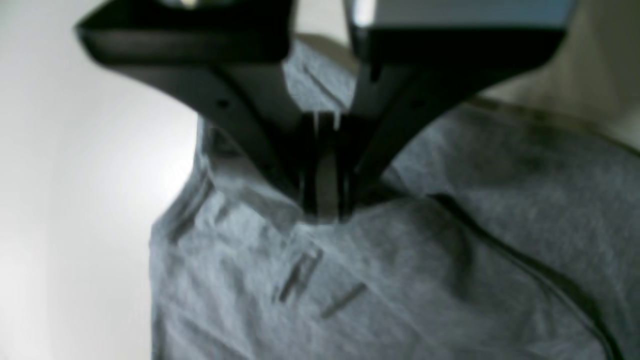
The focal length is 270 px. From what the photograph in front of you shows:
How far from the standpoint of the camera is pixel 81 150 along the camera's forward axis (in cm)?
27.5

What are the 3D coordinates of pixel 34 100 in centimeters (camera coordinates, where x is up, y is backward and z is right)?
(8.8, -29.1, -31.3)

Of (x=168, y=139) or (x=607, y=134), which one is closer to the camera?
(x=607, y=134)

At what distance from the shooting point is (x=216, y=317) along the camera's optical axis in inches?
9.30

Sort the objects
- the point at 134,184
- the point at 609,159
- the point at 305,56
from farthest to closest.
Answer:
the point at 134,184 > the point at 305,56 > the point at 609,159

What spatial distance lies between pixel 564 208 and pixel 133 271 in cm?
34.9

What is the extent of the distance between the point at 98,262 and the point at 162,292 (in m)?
0.095

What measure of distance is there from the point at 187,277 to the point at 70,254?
6.68 inches

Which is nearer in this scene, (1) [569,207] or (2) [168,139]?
(1) [569,207]

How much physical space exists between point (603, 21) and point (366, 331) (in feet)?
0.753

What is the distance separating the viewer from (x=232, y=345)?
0.771 feet

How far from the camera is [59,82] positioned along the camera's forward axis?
0.903 ft

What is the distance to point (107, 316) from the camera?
293 millimetres

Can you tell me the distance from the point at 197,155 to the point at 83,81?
156 mm

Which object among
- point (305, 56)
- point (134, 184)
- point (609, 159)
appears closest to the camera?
point (609, 159)

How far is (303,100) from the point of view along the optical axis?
190 mm

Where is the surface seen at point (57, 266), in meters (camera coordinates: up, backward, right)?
(-0.100, -0.310, -0.302)

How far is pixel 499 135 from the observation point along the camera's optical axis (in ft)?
0.497

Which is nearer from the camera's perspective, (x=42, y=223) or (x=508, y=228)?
(x=508, y=228)

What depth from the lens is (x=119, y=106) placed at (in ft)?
0.828

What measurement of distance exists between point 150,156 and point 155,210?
5.1cm

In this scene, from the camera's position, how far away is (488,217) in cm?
15.6

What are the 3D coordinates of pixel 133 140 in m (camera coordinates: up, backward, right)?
(0.036, -0.253, -0.171)
